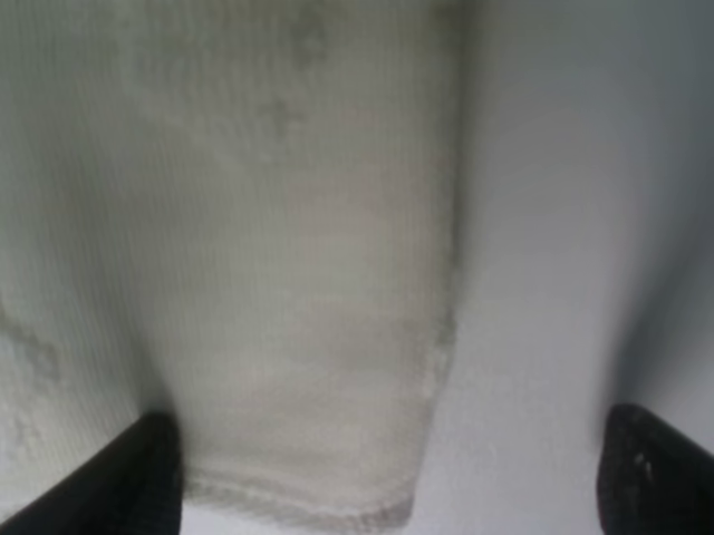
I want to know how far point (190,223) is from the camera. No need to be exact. Approx. 106mm.
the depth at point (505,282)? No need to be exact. Approx. 108mm.
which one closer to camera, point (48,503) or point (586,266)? Point (48,503).
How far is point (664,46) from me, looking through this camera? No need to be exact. Approx. 95mm.
